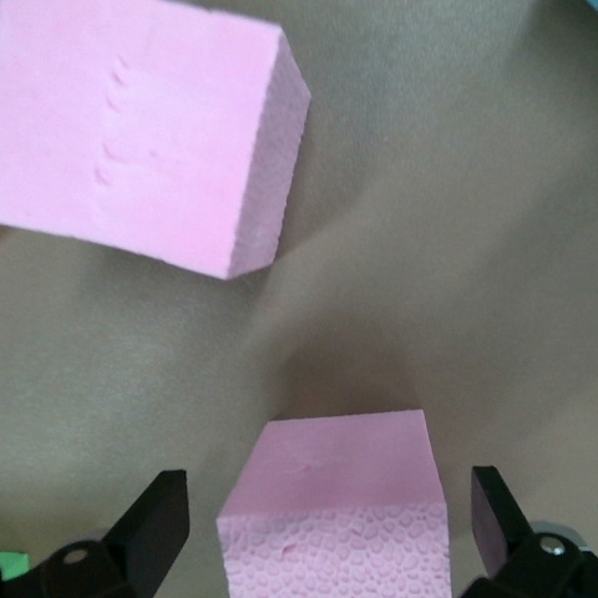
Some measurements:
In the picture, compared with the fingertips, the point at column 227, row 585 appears lower.
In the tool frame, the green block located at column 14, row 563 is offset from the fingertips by 123 mm to the left, 44 mm down and 17 mm forward.
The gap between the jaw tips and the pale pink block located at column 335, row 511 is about 43 mm.
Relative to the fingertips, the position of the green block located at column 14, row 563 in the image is lower.
